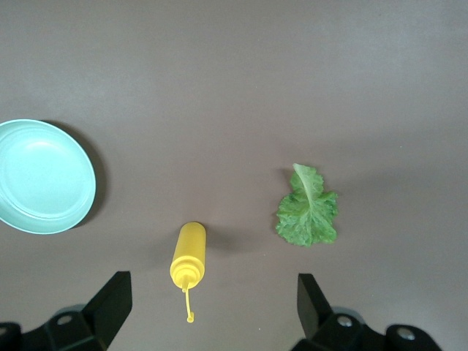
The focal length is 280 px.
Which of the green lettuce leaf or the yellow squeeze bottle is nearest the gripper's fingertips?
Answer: the yellow squeeze bottle
